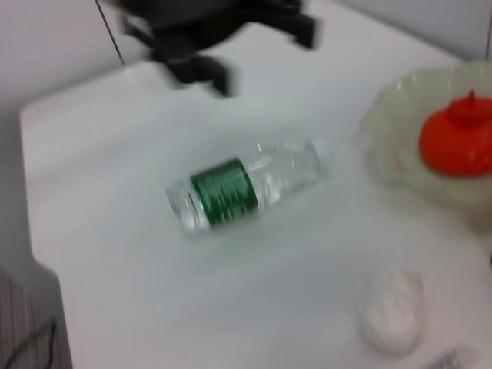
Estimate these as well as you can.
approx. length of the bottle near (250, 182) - 17.3 centimetres
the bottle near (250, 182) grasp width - 5.9 centimetres
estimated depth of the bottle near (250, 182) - 46.4 centimetres
